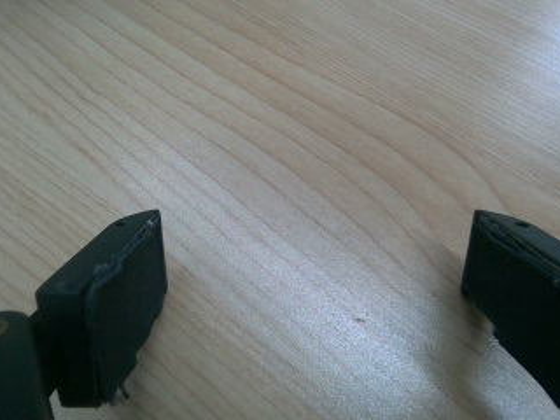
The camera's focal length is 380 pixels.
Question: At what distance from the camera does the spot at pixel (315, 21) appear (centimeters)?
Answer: 15.6

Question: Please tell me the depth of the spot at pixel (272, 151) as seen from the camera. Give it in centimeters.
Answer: 12.5

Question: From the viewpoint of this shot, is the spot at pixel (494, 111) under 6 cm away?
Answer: No

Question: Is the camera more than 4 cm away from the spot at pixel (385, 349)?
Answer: Yes

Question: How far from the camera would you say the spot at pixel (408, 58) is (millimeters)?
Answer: 145

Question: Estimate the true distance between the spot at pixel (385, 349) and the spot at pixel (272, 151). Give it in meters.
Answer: 0.068

